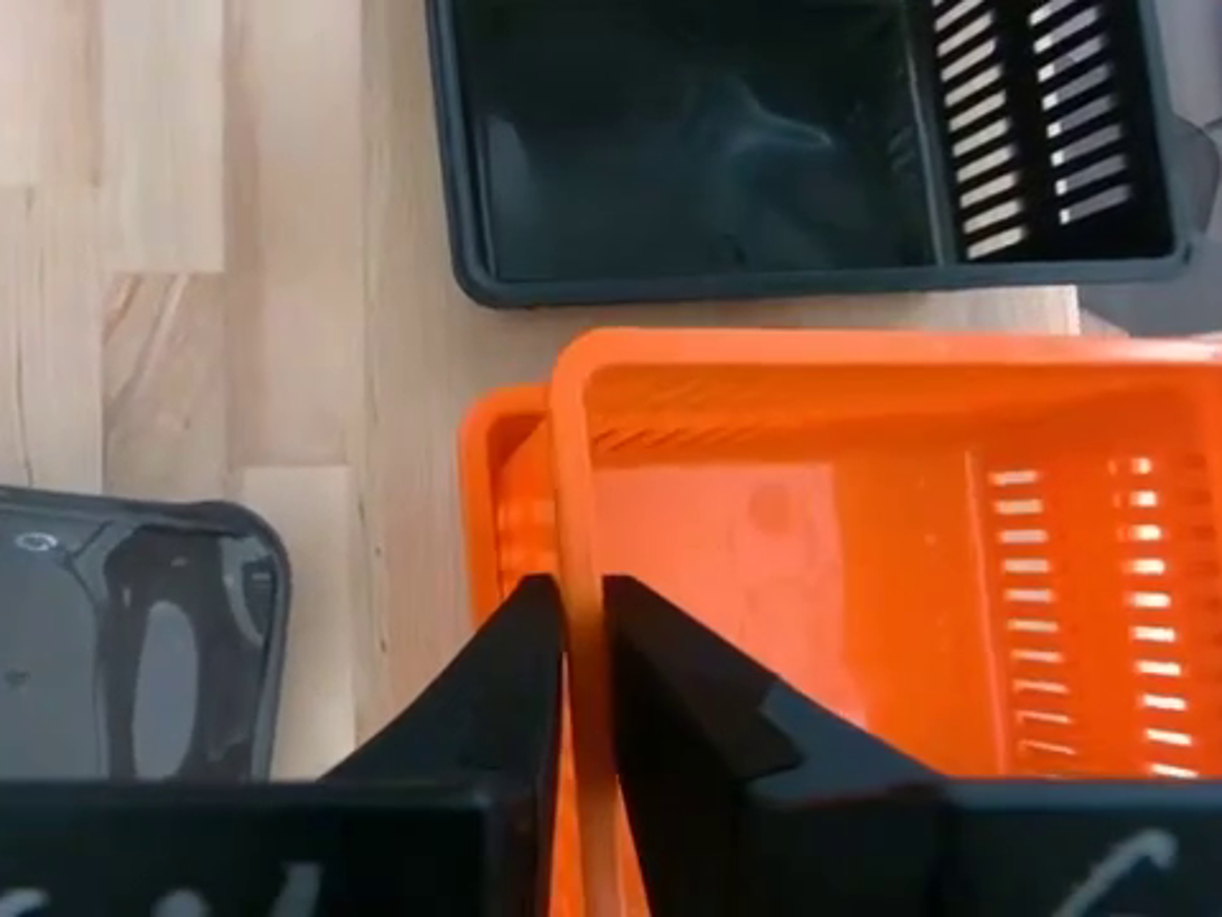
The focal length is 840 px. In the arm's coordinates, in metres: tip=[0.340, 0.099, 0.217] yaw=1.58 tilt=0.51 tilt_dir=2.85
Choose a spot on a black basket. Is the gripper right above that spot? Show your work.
Black basket: at (933, 164)
Where the gripper would land: (444, 578)
Error right in the image ≈ 0.121 m
Error up in the image ≈ 0.115 m
Image right, in the arm's axes = (cos(yaw), sin(yaw)) = (cos(1.58), sin(1.58)) = (-0.009, 1.000)
Image up, in the arm's axes = (-sin(yaw), cos(yaw)) = (-1.000, -0.009)
Move = error right * image right + error up * image up = 0.121 * (-0.009, 1.000) + 0.115 * (-1.000, -0.009) = (-0.116, 0.120) m
Goal = tip + move = (0.340, 0.099) + (-0.116, 0.120) = (0.224, 0.219) m
Length of the move = sqrt((-0.116)^2 + 0.120^2) = 0.167 m
Lined up (within 0.02 m)? 0.167 >= 0.02, so no
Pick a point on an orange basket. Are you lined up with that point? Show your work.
Orange basket: at (961, 518)
Where the gripper would land: (444, 578)
Error right in the image ≈ 0.113 m
Error up in the image ≈ 0.017 m
Image right, in the arm's axes = (cos(yaw), sin(yaw)) = (cos(1.58), sin(1.58)) = (-0.009, 1.000)
Image up, in the arm's axes = (-sin(yaw), cos(yaw)) = (-1.000, -0.009)
Move = error right * image right + error up * image up = 0.113 * (-0.009, 1.000) + 0.017 * (-1.000, -0.009) = (-0.018, 0.113) m
Goal = tip + move = (0.340, 0.099) + (-0.018, 0.113) = (0.322, 0.212) m
Length of the move = sqrt((-0.018)^2 + 0.113^2) = 0.114 m
Lined up (within 0.02 m)? 0.114 >= 0.02, so no
